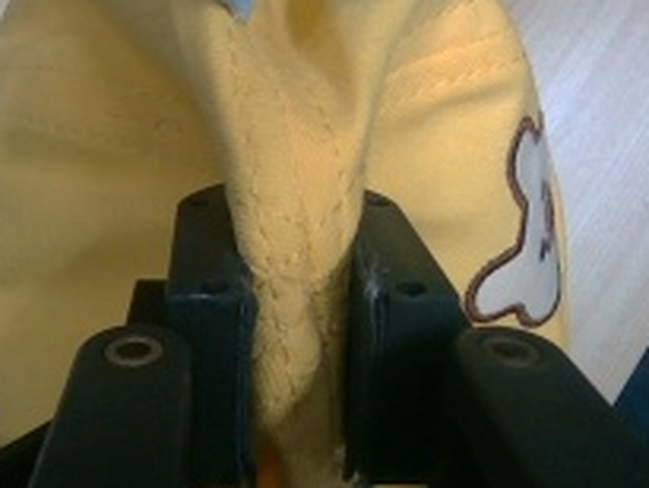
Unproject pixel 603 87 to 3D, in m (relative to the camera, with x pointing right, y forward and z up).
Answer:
(0.116, 0.310, 0.067)

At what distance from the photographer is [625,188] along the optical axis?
1.015ft

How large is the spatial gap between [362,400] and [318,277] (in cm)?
1.7

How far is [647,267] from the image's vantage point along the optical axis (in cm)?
30.9

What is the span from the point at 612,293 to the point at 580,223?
31mm

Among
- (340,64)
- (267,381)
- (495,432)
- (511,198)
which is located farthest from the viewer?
(511,198)

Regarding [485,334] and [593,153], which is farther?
[593,153]

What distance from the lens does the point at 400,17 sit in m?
0.126

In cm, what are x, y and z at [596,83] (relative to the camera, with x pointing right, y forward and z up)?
(11.4, 31.0, 6.8)

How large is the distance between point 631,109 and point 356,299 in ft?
0.865

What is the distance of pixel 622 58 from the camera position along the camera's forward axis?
0.313 metres

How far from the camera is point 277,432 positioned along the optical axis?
3.52 inches

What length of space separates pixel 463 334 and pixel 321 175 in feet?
0.091

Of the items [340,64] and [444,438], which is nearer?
[444,438]

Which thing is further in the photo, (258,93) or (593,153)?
(593,153)

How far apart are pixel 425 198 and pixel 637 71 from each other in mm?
217

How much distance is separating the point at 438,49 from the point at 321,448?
8.7cm

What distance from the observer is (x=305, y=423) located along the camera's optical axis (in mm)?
90

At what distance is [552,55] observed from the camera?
0.307 metres

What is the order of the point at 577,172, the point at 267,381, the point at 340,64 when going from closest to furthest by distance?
1. the point at 267,381
2. the point at 340,64
3. the point at 577,172

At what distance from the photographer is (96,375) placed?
0.221 feet

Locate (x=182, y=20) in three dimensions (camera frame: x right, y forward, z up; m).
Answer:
(-0.020, 0.096, 0.032)

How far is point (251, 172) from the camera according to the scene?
0.288 ft
